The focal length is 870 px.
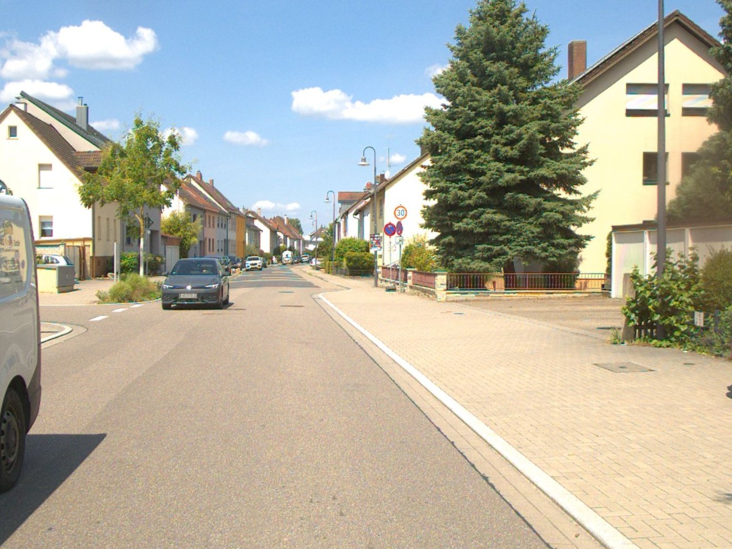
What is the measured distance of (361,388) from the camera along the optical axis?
1056cm

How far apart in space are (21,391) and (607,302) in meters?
24.1

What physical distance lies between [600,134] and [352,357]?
2647 cm

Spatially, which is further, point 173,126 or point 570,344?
point 173,126

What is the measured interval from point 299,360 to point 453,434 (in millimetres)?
5766

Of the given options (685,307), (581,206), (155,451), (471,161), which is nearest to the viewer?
(155,451)

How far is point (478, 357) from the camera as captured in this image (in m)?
13.5

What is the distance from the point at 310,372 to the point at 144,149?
24.1 m

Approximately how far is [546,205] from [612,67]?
9.75 meters

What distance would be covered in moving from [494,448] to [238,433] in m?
2.21

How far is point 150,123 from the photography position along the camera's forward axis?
111 feet

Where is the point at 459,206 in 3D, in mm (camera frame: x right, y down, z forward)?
(3429, -2386, 32218)

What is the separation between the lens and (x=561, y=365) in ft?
40.0

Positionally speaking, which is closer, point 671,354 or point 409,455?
point 409,455

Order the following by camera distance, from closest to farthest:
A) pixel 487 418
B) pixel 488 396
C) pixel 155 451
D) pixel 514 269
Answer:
pixel 155 451
pixel 487 418
pixel 488 396
pixel 514 269

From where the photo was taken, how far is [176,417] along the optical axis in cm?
846

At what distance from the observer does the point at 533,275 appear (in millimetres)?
37150

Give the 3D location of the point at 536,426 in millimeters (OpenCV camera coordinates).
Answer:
(1547, 1318, 8063)

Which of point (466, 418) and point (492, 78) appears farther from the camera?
point (492, 78)

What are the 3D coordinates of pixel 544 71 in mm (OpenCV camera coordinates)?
(6482, -7014, 31866)

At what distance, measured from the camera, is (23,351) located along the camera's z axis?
592 centimetres

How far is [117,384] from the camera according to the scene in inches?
417

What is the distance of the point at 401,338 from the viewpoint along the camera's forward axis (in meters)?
16.8
